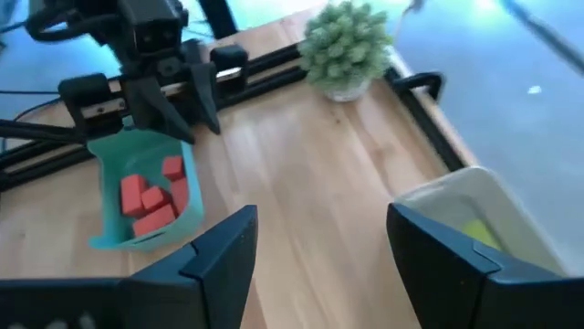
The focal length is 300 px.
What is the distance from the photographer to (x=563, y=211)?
117.1 cm

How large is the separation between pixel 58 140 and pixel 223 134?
261 mm

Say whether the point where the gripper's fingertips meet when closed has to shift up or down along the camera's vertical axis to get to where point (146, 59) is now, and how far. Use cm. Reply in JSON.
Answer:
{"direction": "up", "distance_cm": 12.6}

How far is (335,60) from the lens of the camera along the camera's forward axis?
42.8 cm

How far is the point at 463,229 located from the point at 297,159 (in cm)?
25.7

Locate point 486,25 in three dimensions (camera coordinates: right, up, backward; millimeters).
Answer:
(1087, 806, -1687)

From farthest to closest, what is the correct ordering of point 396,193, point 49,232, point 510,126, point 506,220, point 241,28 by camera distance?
point 510,126 > point 241,28 > point 49,232 > point 396,193 > point 506,220

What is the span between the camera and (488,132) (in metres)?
1.376

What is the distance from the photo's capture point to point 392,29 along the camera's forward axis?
175.9cm

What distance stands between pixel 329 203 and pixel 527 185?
4.005 ft

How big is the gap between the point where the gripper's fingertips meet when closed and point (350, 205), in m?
0.336

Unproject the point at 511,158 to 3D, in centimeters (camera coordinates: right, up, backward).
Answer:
(94.8, 3.0, -130.2)

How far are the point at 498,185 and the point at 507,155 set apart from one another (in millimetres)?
1202

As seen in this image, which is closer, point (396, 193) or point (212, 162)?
point (396, 193)

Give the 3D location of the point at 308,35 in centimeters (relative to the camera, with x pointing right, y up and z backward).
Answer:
(1.6, 19.3, -43.7)

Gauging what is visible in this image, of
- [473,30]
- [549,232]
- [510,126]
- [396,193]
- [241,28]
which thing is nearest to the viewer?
[396,193]

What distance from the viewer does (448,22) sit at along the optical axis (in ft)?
5.693

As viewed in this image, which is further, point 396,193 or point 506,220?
point 396,193

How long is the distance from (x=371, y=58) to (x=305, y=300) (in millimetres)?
346

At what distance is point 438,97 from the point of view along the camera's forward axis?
1.668 feet

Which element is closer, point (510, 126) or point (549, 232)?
point (549, 232)

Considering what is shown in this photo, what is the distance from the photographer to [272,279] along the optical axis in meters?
0.404

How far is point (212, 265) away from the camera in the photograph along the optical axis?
0.210 feet

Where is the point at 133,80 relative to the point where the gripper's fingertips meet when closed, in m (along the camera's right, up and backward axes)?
(-0.170, 0.100, -0.176)

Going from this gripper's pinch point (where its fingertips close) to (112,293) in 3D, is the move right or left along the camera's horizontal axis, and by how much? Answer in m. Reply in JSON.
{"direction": "left", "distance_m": 0.033}

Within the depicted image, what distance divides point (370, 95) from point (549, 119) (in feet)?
4.441

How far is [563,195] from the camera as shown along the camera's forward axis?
1202 millimetres
